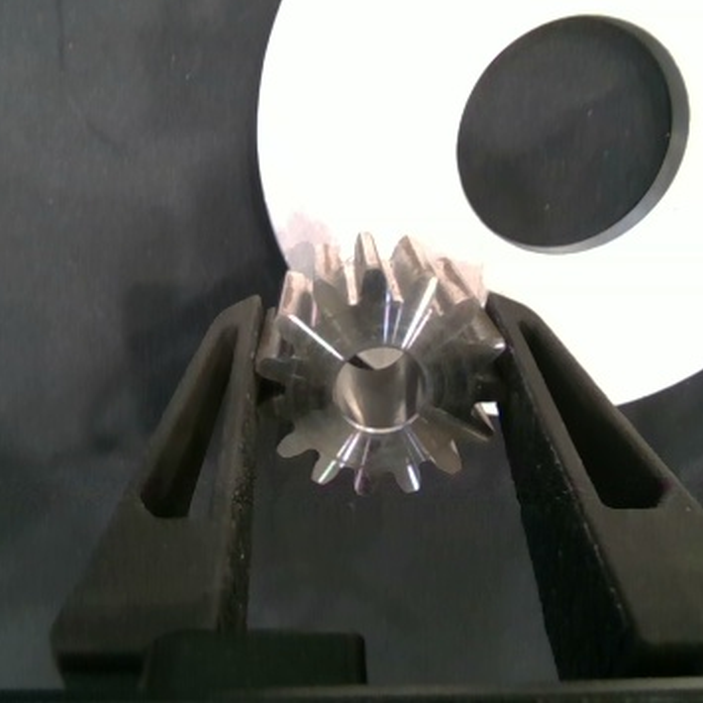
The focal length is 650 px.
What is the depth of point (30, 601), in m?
0.20
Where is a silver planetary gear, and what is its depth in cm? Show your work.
Pixel: (381, 395)
Endpoints: (260, 350), (485, 377)
Apparent size = sqrt((485 - 260)^2 + (377 - 350)^2) = 227 px
True size: about 3.7 cm
Depth = focal length * true size / apparent size = 650 * 3.7 / 227 = 10.6 cm
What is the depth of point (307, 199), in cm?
14.5
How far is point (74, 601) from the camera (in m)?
0.07
